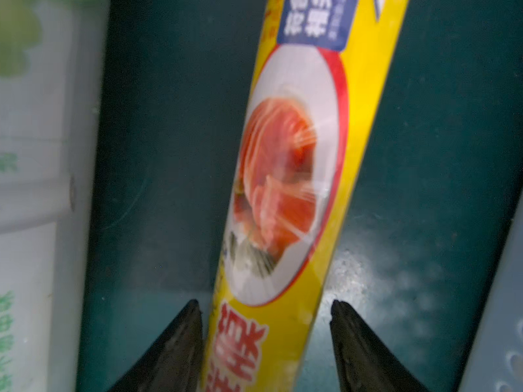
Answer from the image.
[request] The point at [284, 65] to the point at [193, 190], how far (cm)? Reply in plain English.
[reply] That's roughly 6.2 cm.
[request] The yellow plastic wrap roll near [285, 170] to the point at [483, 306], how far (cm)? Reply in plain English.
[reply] That's roughly 12.5 cm.
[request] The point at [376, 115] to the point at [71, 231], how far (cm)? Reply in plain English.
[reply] That's roughly 12.4 cm.
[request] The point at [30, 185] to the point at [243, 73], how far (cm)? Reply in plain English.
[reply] That's roughly 7.6 cm.
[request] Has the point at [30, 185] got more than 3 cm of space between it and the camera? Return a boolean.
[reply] true
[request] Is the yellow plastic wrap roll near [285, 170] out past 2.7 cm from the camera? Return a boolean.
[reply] true
